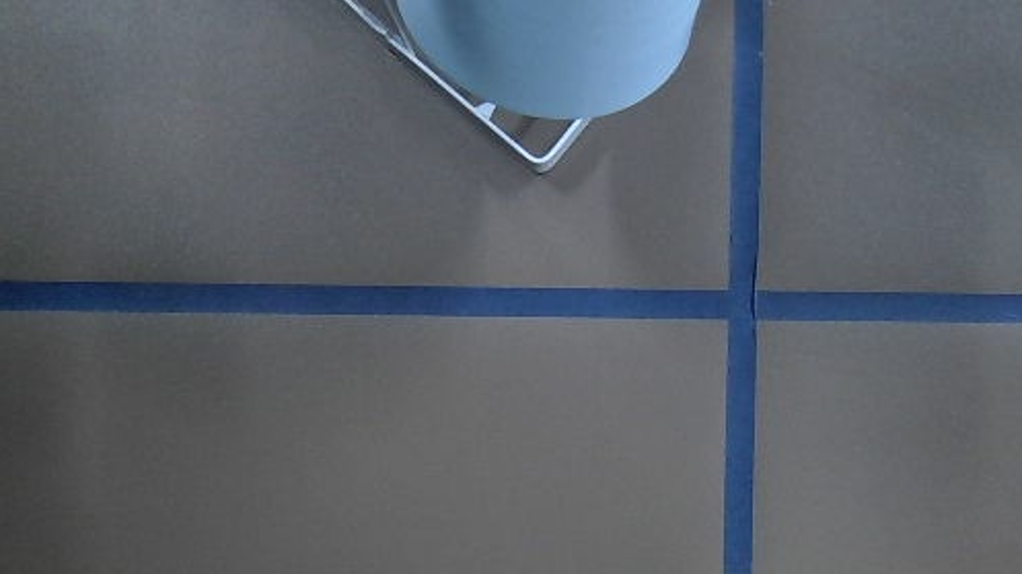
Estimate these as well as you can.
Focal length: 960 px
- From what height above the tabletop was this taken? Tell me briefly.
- The camera is at 0.326 metres.
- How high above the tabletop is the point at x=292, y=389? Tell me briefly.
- Its height is 0.000 metres.
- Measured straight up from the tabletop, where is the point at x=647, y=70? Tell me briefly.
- Its height is 0.101 metres.
